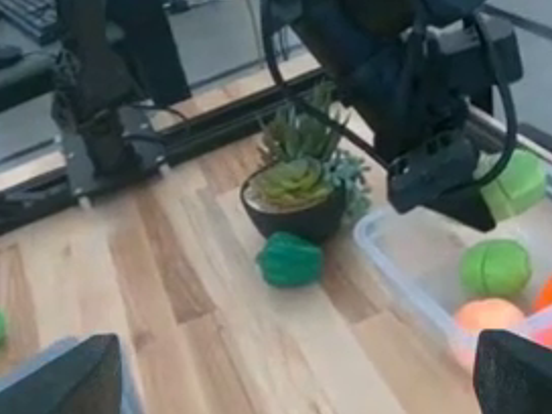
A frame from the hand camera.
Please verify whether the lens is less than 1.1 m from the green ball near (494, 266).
yes
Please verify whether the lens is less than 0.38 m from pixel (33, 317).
no
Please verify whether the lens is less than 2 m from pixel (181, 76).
yes
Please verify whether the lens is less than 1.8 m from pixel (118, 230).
yes
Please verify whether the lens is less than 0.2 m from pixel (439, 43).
no
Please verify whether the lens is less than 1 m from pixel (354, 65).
yes
